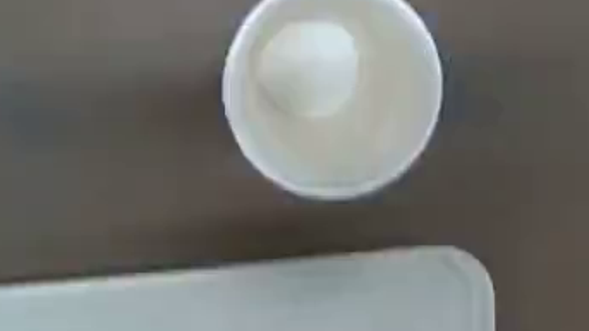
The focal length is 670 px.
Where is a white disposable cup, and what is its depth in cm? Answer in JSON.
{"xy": [344, 153], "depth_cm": 27.6}
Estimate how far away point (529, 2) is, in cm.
34.2
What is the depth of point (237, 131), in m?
0.24
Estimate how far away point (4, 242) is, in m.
0.34
